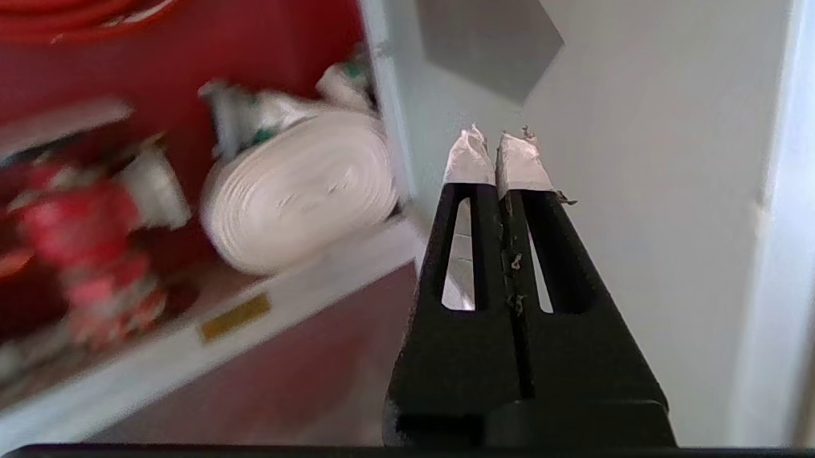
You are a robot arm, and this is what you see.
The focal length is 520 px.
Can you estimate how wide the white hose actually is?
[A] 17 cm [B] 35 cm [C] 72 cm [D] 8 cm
[A] 17 cm
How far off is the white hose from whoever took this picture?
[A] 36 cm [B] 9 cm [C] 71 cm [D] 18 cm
[C] 71 cm
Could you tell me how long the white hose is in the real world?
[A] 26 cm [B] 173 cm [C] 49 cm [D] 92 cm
[A] 26 cm
